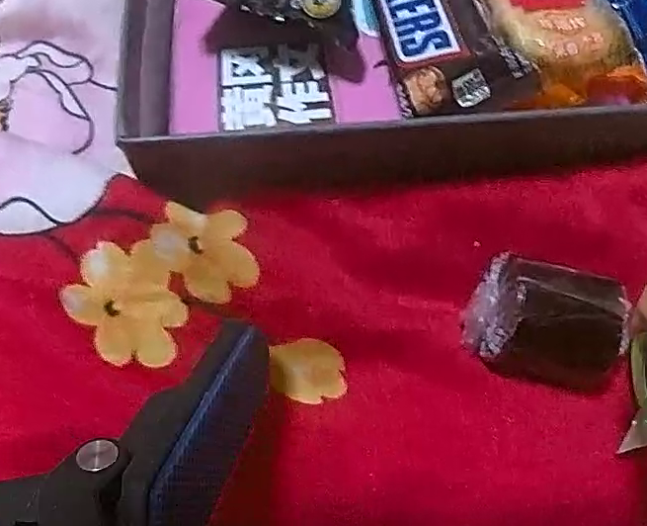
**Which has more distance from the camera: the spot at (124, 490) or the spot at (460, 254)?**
The spot at (460, 254)

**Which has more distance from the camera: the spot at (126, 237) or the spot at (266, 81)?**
The spot at (266, 81)

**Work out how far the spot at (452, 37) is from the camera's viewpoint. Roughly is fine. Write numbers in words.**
One hundred forty-two millimetres

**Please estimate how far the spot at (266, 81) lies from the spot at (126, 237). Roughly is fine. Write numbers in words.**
Sixty-four millimetres

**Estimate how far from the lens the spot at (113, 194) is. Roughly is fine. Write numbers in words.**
One hundred thirty-one millimetres

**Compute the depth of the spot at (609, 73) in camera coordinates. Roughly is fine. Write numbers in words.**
One hundred forty-seven millimetres

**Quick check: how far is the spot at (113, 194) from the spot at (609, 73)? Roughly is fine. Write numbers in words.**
One hundred thirty-one millimetres

